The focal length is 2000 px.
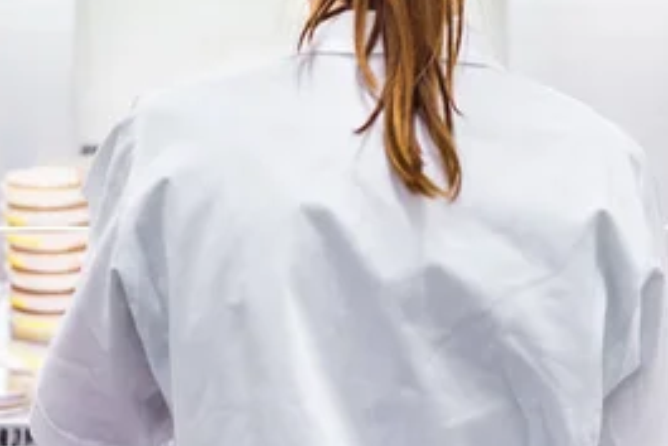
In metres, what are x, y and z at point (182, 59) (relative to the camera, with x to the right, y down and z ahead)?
(-0.17, -0.18, 2.25)

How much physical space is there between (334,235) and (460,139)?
0.10 metres

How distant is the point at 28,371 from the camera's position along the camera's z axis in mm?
1904

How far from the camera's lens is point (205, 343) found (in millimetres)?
1233

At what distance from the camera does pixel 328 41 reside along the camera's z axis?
126 centimetres

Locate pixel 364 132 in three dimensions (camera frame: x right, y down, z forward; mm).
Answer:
(19, -56, 1235)

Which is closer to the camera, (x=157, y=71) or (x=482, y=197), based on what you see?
(x=482, y=197)

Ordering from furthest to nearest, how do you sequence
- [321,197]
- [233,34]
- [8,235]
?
[233,34]
[8,235]
[321,197]

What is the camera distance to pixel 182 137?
4.08 ft

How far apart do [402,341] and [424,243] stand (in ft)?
0.20

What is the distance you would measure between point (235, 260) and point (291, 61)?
0.45ft

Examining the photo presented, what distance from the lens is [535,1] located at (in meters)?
2.26

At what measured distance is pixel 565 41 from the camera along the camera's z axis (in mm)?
2261

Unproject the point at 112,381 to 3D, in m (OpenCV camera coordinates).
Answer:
(-0.15, 0.11, 1.34)

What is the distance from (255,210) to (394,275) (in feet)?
0.30

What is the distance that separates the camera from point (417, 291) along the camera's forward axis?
121 centimetres

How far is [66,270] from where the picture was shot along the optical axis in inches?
76.6

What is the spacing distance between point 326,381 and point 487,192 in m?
0.15

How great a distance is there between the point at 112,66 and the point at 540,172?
3.63 ft

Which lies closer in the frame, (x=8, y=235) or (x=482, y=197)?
(x=482, y=197)

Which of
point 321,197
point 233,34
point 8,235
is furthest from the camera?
point 233,34

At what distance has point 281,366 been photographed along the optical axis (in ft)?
3.97

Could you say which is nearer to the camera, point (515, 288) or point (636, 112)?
point (515, 288)
